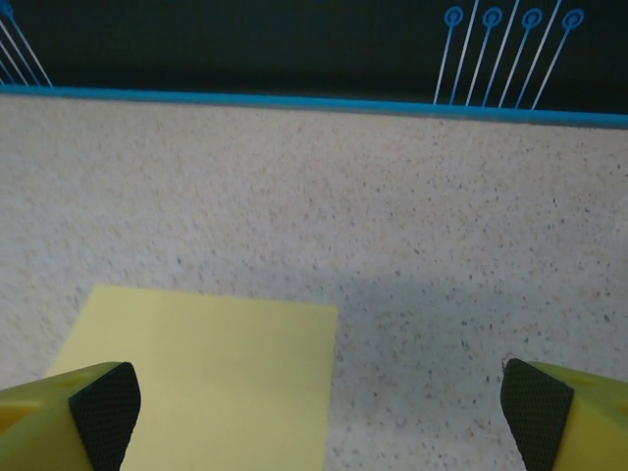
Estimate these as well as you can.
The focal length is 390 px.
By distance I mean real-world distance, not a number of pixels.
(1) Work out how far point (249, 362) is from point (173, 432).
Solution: About 6.0 centimetres.
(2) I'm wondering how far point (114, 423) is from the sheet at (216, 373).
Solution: About 17.6 centimetres.
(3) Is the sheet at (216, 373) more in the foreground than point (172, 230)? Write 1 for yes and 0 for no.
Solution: 1
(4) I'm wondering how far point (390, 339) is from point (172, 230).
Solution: About 20.2 centimetres.
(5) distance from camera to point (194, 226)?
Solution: About 33.2 centimetres.
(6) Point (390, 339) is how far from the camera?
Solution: About 26.2 centimetres.
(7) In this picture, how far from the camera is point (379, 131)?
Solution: About 40.4 centimetres.
